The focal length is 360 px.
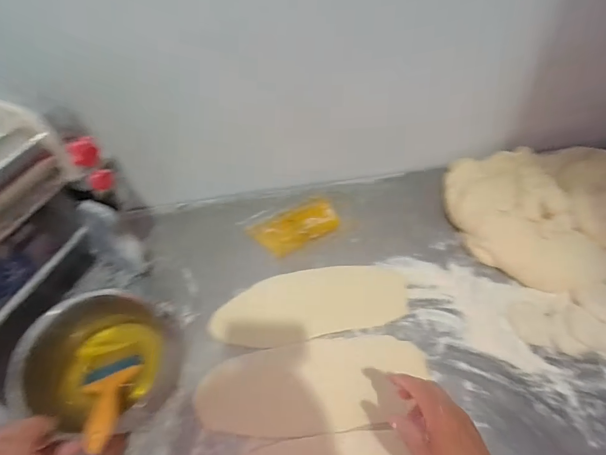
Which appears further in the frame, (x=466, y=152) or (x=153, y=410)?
(x=466, y=152)

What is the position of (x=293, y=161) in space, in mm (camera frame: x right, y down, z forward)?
(-29, -200, 1106)

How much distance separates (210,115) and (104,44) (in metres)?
0.304

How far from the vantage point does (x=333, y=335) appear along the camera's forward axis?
2.003ft

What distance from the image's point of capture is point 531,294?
2.120 ft

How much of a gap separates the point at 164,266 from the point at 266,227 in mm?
211

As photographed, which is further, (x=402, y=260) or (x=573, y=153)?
(x=573, y=153)

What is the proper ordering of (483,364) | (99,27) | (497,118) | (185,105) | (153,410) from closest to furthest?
(153,410)
(483,364)
(99,27)
(497,118)
(185,105)

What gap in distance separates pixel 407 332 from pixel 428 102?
0.659 meters

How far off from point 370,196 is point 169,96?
1.927ft

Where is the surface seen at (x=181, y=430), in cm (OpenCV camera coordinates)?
(-17.5, 29.0, 51.8)

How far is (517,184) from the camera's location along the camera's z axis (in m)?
0.739

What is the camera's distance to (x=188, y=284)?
26.31 inches

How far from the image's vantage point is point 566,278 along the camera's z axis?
2.108 ft

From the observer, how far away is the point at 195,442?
51.1 cm

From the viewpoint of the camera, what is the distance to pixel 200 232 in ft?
2.416

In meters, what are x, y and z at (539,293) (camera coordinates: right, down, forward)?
(0.412, 0.116, 0.644)

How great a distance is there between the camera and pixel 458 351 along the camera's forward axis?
1.915 feet

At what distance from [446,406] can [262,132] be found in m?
0.879

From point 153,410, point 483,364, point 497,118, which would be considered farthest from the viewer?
point 497,118

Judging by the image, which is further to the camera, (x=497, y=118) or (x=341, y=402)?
(x=497, y=118)

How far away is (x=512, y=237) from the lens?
2.224 ft

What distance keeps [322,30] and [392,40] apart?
0.658 feet
